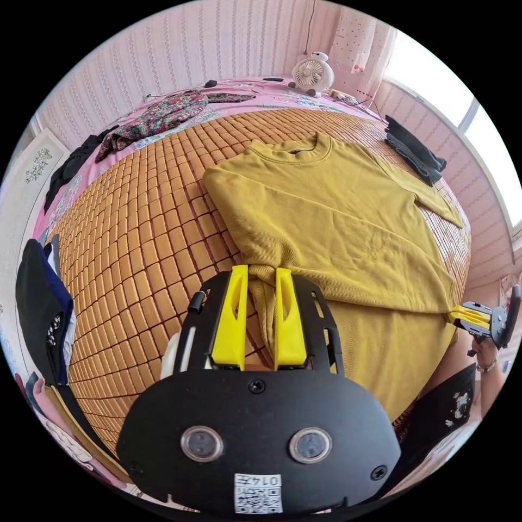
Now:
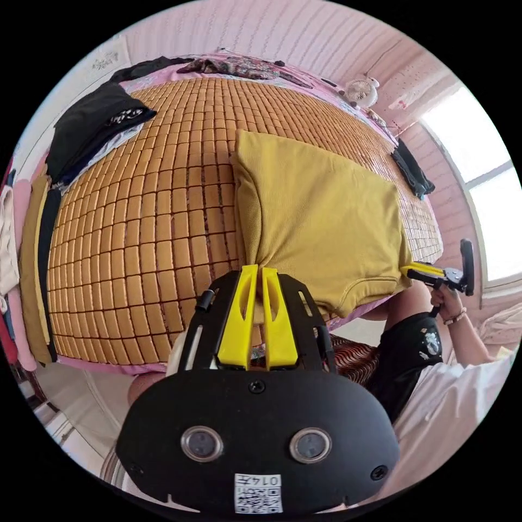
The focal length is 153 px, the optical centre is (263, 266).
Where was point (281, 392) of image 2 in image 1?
on the gripper
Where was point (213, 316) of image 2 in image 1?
on the gripper
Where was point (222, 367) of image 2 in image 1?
on the gripper
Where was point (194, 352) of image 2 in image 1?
on the gripper
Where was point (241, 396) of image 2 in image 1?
on the gripper
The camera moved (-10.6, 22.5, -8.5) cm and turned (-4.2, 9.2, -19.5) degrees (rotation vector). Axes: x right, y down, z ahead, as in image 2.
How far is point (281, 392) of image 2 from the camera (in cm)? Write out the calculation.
Same point in image 1: it moves with the camera, so can't triangulate
Depth ≈ 4.3 cm
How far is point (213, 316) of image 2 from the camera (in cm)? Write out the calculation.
Same point in image 1: it moves with the camera, so can't triangulate
Depth ≈ 7.7 cm
